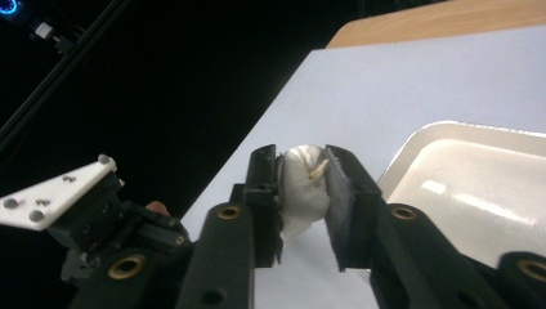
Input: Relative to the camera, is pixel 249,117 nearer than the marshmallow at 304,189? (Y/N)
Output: N.
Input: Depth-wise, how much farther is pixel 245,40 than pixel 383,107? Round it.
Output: Approx. 27 inches.
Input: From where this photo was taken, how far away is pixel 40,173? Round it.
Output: Approx. 34 inches.
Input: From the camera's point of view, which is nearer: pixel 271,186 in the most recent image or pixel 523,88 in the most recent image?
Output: Pixel 271,186 in the most recent image.
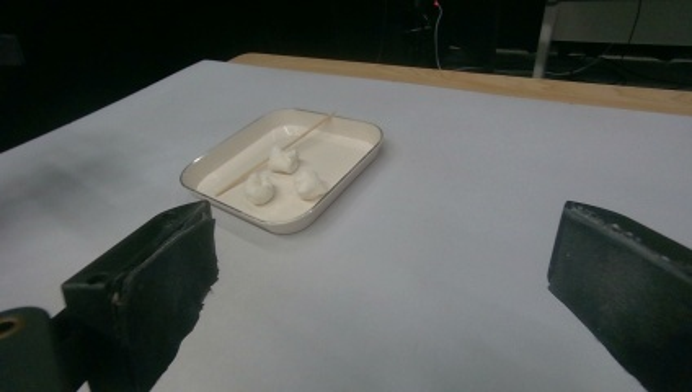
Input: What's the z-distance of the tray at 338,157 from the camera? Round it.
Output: Approx. 13 inches.
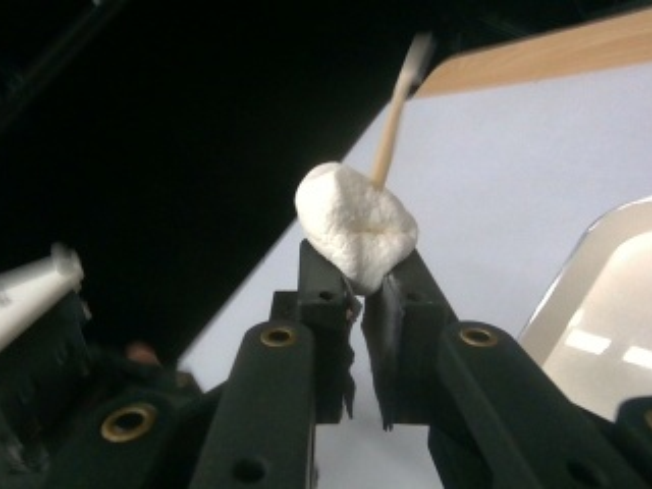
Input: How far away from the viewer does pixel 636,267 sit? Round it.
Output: Approx. 9 inches.
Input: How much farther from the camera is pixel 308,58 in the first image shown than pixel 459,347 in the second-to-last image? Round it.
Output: 15 inches.
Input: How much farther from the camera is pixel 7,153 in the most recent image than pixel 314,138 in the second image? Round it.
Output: 17 inches.
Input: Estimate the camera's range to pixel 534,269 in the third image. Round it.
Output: Approx. 10 inches.
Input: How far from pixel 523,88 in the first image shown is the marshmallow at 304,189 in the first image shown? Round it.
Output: Approx. 10 inches.
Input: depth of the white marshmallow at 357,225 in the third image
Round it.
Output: Approx. 4 inches.
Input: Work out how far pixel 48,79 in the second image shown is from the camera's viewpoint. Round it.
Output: Approx. 33 inches.
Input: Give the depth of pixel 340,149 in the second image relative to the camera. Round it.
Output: Approx. 14 inches.
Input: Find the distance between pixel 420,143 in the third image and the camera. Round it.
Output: Approx. 17 inches.
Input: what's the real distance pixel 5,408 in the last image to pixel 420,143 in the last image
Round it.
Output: Approx. 15 inches.
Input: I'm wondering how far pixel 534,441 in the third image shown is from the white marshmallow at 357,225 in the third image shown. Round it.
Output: Approx. 2 inches.
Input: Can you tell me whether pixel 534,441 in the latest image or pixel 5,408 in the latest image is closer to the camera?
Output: Pixel 534,441 in the latest image.
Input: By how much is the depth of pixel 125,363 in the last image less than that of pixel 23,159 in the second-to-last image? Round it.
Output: 10 inches.
